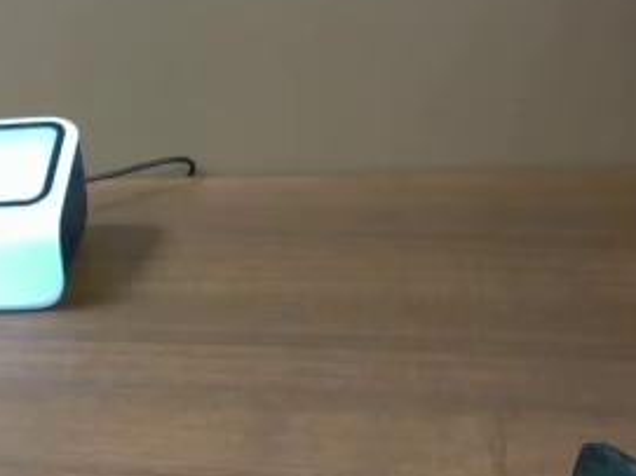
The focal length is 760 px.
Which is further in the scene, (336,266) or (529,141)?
(529,141)

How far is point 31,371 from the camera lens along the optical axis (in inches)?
16.13

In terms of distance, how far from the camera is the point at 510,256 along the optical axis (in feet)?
1.689

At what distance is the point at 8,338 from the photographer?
43.6 cm

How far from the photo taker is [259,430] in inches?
14.68

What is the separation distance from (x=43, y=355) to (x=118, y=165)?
25.3 cm

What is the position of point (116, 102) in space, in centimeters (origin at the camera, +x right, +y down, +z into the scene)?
(-16.8, -11.3, 61.1)

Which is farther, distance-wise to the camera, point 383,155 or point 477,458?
point 383,155

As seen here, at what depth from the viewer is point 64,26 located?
579mm

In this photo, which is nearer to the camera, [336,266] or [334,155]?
[336,266]

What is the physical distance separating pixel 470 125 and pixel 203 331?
0.295 metres

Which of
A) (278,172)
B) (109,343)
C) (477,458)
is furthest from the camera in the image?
(278,172)

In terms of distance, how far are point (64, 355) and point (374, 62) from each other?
32.6 cm

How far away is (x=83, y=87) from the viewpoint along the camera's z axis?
60.4 cm

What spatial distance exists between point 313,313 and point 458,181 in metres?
0.208

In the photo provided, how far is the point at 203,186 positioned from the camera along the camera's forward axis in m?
0.617

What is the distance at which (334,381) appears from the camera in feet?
1.330

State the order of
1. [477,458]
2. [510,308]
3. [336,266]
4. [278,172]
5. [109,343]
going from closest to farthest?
[477,458]
[109,343]
[510,308]
[336,266]
[278,172]

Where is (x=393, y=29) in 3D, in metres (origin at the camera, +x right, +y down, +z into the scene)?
(0.055, -0.158, 0.583)

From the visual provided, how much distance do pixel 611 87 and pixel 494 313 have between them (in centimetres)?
24.6

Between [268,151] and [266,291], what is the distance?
0.185 metres

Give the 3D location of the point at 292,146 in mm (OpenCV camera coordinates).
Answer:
(-23, -76, 630)

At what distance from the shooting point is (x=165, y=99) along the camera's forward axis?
2.002ft
